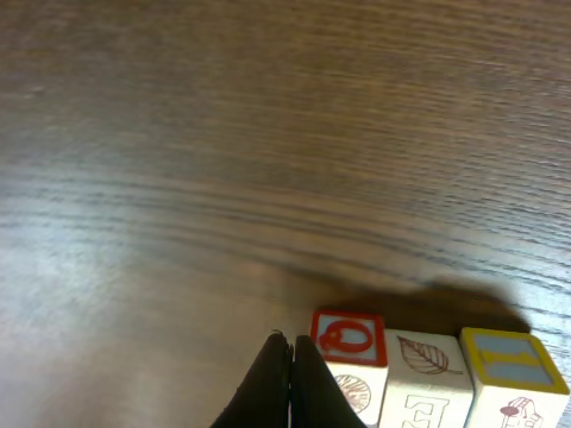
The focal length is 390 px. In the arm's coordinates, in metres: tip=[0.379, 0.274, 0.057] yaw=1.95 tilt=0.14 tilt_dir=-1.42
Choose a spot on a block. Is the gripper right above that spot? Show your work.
Block: at (522, 390)
Where the gripper would land: (310, 238)
Gap right in the image: about 0.077 m
Gap up in the image: about -0.039 m
Image right, in the arm's axes = (cos(yaw), sin(yaw)) = (cos(1.95), sin(1.95)) = (-0.370, 0.929)
Image up, in the arm's axes = (-sin(yaw), cos(yaw)) = (-0.929, -0.370)
Move = gap right * image right + gap up * image up = 0.077 * (-0.370, 0.929) + (-0.039) * (-0.929, -0.370) = (0.008, 0.086) m
New position = tip + move = (0.379, 0.274) + (0.008, 0.086) = (0.387, 0.360) m
Distance to move = sqrt(0.008^2 + 0.086^2) = 0.086 m
Lined up (within 0.02 m)? 0.086 >= 0.02, so no
